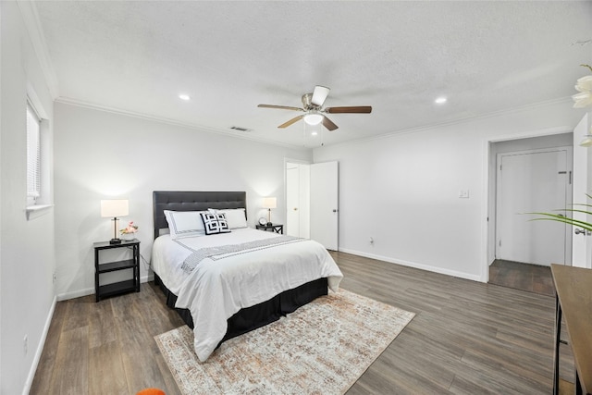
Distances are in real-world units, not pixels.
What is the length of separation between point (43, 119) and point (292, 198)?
5015 mm

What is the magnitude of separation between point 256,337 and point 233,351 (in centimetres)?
27

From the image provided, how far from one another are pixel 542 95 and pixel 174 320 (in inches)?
192

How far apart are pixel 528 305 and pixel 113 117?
5781 millimetres

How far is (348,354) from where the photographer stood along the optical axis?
2.01 meters

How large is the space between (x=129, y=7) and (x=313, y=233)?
512cm

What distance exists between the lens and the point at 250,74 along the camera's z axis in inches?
93.5

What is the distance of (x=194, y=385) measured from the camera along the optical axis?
1.68 meters

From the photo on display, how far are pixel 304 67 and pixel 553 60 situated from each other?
217 centimetres

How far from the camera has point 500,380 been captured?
1.74m

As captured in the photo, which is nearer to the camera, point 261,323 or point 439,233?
point 261,323

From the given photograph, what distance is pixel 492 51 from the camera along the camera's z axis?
6.54 ft

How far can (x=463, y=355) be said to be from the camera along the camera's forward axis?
200 centimetres

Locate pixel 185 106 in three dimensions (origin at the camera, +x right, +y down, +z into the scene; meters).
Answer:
(-1.47, -1.20, 3.25)

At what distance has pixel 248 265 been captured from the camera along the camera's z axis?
2.34 metres

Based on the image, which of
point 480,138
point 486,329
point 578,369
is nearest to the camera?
point 578,369

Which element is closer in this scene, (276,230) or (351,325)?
(351,325)

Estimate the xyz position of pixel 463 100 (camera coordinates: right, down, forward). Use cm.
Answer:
(208, -120, 302)

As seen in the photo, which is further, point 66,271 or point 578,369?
point 66,271

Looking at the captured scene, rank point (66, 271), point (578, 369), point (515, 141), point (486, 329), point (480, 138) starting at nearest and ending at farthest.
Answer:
point (578, 369)
point (486, 329)
point (66, 271)
point (480, 138)
point (515, 141)

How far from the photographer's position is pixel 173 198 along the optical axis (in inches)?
151

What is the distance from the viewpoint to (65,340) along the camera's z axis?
7.09 ft

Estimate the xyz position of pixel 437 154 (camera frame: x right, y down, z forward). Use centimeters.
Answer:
(236, -72, 406)
